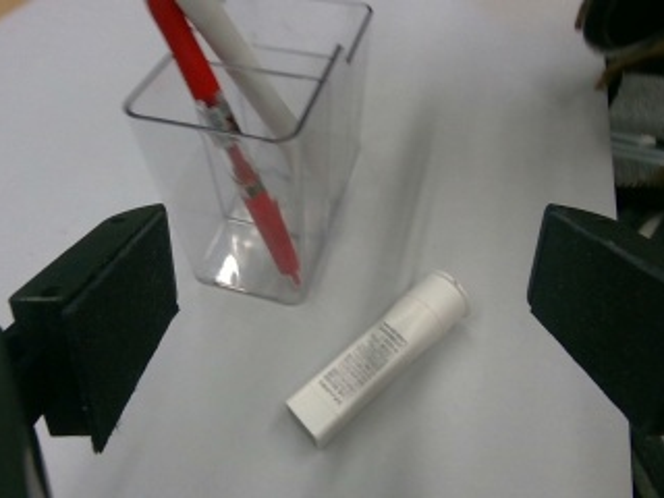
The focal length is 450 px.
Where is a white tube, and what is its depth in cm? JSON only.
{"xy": [428, 310], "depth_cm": 19.2}
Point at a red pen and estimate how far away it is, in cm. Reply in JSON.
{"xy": [202, 81], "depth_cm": 17.0}
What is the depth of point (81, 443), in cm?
18.6
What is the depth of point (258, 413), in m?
0.191
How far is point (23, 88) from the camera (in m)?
0.336
